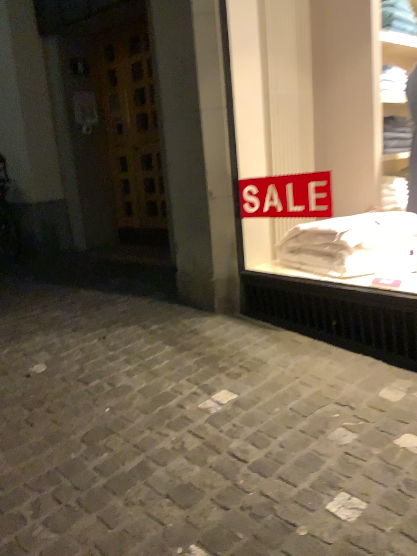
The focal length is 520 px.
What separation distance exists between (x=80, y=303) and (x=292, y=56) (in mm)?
2346

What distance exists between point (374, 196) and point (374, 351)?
1264 millimetres

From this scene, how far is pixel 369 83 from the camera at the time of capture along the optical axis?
141 inches

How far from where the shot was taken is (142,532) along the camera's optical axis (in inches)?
63.7

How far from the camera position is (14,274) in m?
4.85

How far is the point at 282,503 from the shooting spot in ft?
5.61

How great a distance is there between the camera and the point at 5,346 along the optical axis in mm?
3139

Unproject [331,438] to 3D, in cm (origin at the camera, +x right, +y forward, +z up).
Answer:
(48, 204, -63)

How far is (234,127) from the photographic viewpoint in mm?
3243

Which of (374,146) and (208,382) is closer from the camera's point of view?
(208,382)

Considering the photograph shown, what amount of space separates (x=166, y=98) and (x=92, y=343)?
1617mm

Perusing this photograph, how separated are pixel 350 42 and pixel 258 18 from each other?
726mm

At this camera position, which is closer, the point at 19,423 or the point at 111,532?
the point at 111,532

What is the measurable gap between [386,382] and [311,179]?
1189 mm

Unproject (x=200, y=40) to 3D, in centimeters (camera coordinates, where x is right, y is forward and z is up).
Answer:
(-5, 307, 142)

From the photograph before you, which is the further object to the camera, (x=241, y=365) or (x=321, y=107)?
(x=321, y=107)

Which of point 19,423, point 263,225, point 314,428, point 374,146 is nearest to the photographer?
point 314,428

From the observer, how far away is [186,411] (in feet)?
7.54

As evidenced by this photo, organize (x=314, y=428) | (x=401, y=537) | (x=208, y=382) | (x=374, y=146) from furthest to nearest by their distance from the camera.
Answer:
(x=374, y=146) → (x=208, y=382) → (x=314, y=428) → (x=401, y=537)

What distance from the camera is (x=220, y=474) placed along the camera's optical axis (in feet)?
6.11

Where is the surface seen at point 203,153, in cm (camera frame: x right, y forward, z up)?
(-3, 323, 78)

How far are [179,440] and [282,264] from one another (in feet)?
5.06

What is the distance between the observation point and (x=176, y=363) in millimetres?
2777
